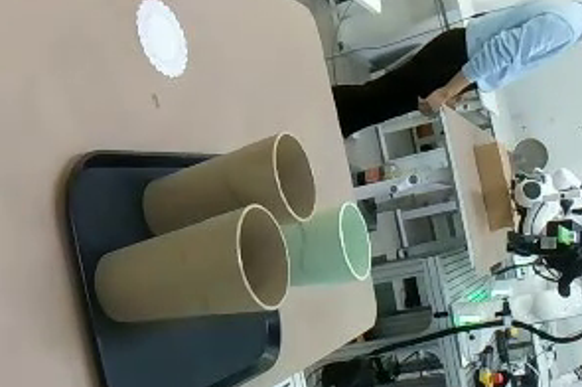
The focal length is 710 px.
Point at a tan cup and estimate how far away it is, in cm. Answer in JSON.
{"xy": [223, 263], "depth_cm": 54.7}
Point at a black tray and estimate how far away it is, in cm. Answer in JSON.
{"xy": [162, 370], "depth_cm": 68.0}
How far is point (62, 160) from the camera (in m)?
0.60
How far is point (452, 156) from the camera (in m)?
2.39
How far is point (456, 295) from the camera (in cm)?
262.7
